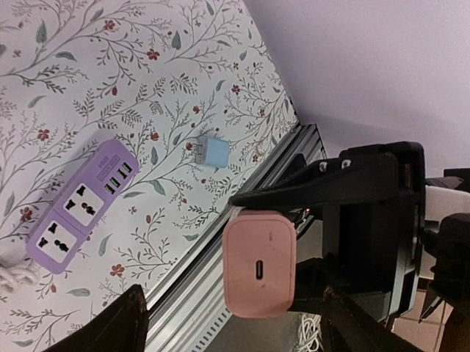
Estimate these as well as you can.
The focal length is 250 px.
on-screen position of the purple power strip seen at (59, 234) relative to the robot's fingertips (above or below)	Above.
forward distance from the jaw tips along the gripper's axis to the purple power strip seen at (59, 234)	9.8 cm.
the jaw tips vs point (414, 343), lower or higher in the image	Higher.
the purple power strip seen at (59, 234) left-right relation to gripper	Left.
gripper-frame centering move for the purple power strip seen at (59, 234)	Left 17.4 cm / down 5.6 cm.
